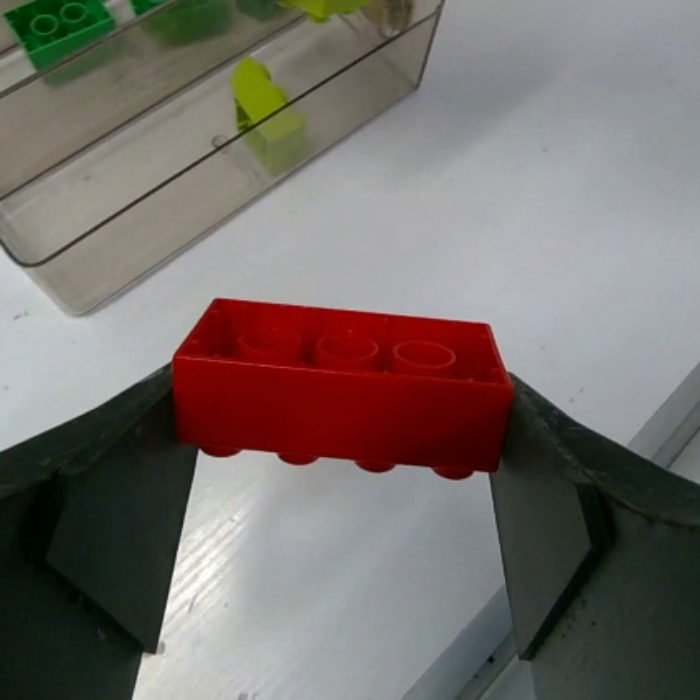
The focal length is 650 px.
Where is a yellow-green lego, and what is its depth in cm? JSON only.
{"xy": [271, 126], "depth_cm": 28.9}
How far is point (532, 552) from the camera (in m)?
0.103
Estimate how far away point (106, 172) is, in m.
0.329
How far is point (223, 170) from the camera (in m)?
0.289
